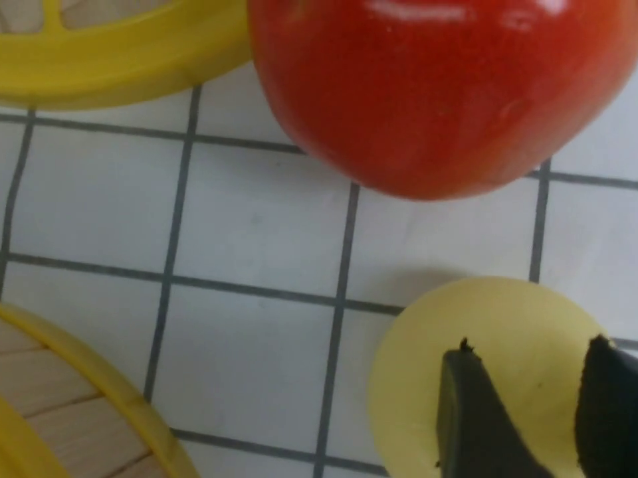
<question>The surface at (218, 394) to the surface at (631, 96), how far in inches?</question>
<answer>5.6in</answer>
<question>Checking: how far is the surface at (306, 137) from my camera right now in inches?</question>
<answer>4.9in</answer>
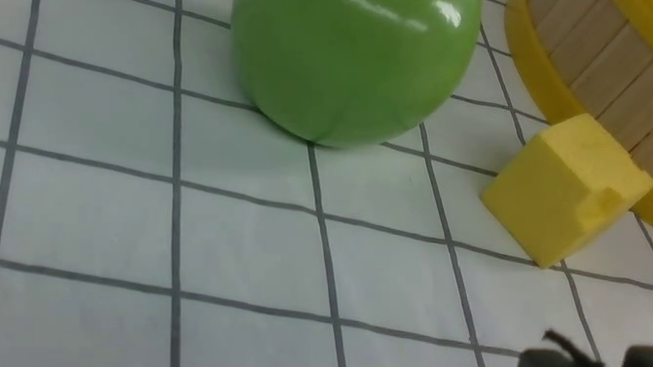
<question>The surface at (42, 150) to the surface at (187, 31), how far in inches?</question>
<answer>3.2in</answer>
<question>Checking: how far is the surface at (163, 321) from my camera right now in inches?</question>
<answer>8.6in</answer>
